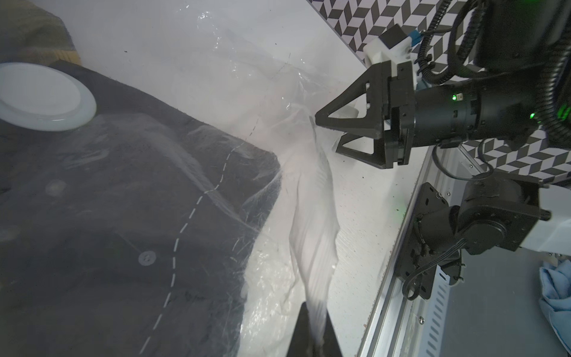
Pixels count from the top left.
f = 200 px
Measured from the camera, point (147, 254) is 19 cm away.
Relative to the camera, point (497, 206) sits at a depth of 21 cm.
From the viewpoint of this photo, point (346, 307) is 25 cm away.
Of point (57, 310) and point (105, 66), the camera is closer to point (57, 310).
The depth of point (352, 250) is 28 cm.
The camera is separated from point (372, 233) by 30 cm.
